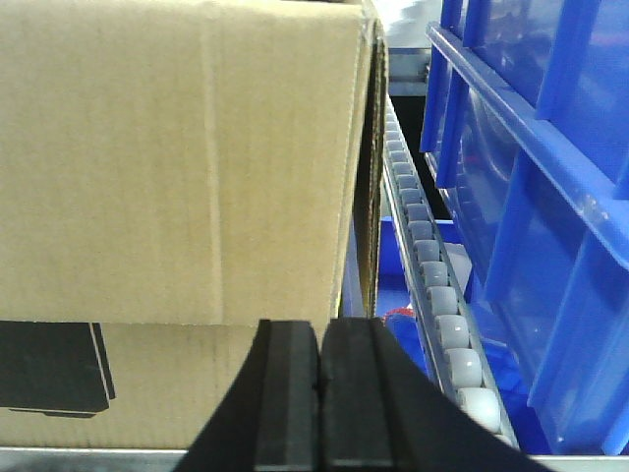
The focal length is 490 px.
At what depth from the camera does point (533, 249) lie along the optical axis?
0.335 meters

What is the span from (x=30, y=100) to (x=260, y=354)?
126 mm

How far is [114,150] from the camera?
168 millimetres

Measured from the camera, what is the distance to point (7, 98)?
0.517 feet

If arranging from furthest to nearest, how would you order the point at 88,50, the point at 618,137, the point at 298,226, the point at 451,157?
the point at 451,157, the point at 618,137, the point at 298,226, the point at 88,50

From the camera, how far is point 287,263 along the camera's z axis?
191 mm

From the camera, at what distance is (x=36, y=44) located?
15.1 centimetres

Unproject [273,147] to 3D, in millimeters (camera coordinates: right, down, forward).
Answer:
(-13, -26, 167)

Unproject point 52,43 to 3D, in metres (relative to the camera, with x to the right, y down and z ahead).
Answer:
(-0.081, -0.055, 0.151)

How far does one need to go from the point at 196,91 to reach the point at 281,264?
73mm

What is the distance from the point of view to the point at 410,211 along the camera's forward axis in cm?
54.0

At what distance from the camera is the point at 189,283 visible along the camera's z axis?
7.73 inches

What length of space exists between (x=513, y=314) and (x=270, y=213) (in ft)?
0.880

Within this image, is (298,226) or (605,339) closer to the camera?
(298,226)

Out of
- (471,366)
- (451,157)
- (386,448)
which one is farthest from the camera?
(451,157)

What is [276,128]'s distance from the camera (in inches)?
6.43

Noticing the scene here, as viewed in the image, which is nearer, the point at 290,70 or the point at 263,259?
the point at 290,70

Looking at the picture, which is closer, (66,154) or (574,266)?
(66,154)

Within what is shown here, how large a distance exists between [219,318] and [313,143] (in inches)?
3.49

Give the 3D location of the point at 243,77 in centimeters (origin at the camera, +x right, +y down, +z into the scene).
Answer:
(-2.2, -4.6, 15.5)

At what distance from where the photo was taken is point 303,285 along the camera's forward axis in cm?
19.7

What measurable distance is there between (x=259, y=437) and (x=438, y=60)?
0.555m

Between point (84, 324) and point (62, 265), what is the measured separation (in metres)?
0.046
